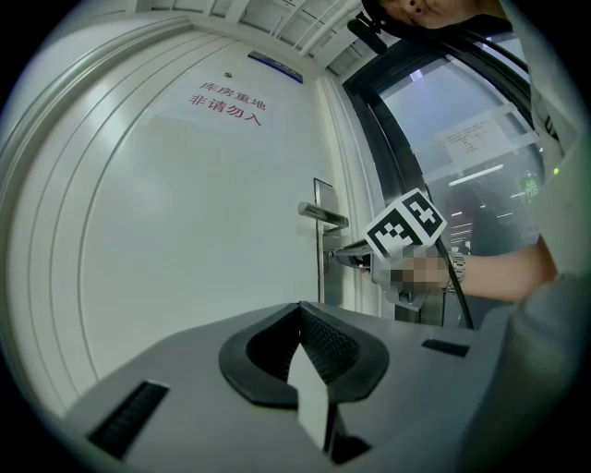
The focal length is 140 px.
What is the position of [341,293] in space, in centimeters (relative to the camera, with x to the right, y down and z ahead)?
(10.9, 13.7, 31.7)

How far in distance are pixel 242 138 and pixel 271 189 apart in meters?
0.14

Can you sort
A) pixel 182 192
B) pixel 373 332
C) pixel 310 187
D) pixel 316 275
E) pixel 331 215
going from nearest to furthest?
pixel 373 332 → pixel 182 192 → pixel 331 215 → pixel 316 275 → pixel 310 187

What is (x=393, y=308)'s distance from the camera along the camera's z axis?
427 millimetres

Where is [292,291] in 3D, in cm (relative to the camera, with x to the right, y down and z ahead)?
(-0.8, 10.4, 25.6)

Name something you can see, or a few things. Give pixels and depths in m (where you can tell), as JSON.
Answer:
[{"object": "lock plate", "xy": [323, 269], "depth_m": 0.303}, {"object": "red printed notice", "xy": [227, 101]}]

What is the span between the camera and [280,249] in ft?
0.85

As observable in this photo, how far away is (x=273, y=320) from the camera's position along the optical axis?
0.262ft

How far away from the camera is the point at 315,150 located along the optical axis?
380 millimetres

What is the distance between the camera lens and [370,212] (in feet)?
1.29

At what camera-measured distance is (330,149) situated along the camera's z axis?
0.43 metres

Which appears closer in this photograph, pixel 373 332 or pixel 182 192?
pixel 373 332

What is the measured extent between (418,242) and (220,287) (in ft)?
0.86

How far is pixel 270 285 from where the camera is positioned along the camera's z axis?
0.767 feet

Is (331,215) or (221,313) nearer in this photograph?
(221,313)

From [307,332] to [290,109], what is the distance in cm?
55.6

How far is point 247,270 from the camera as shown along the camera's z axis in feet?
0.71

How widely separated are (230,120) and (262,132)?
3.14 inches
